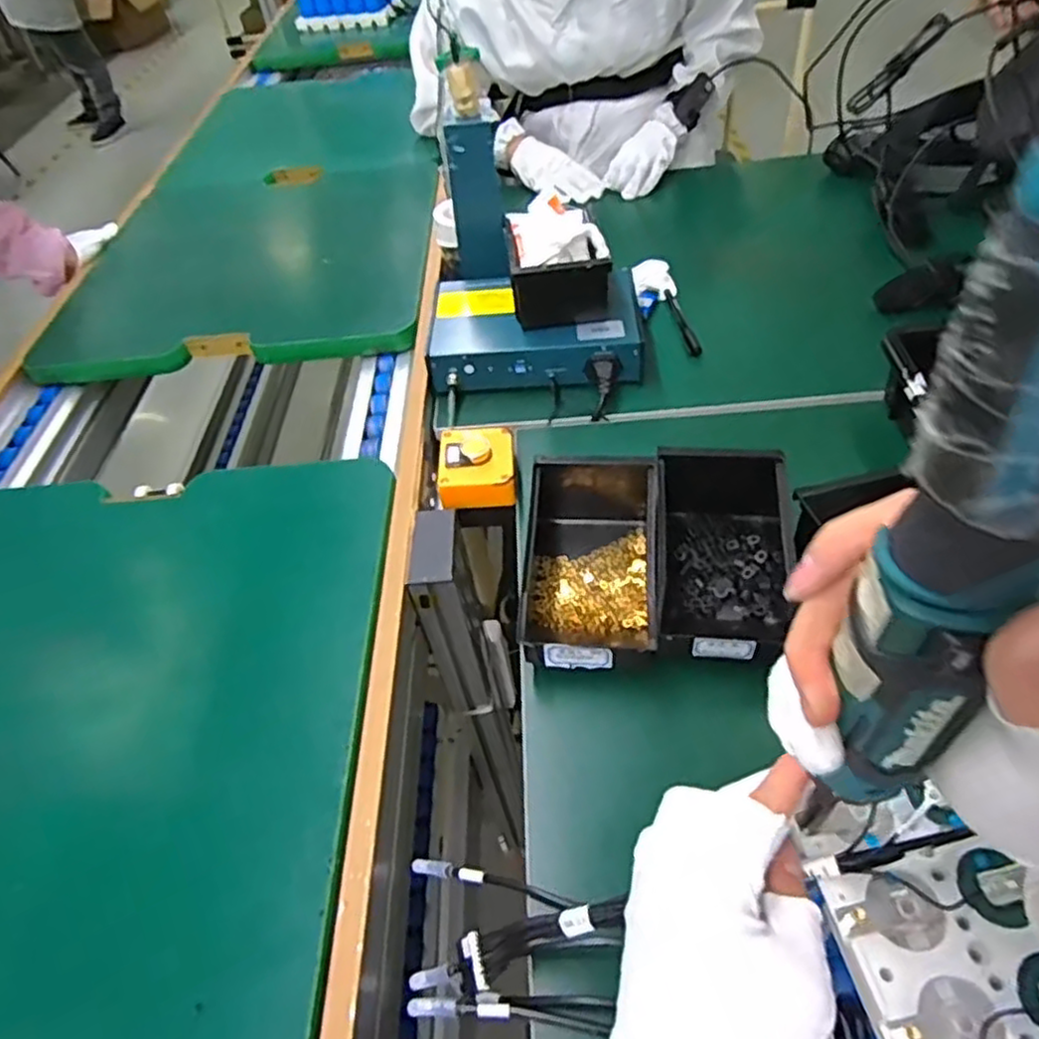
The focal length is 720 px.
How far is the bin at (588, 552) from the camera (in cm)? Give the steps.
Edges: (591, 459), (591, 670)
Physical span ≈ 17.6 cm
Span in pixels = 670 - 459 = 211 px
Distance = focal length * physical span / span in pixels = 720 * 17.6 / 211 = 60.1 cm
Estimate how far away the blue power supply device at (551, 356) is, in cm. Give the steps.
Edges: (430, 338), (642, 325)
Physical span ≈ 23.9 cm
Span in pixels = sqrt((642 - 430)^2 + (338 - 325)^2) = 212 px
Distance = focal length * physical span / span in pixels = 720 * 23.9 / 212 = 81.2 cm
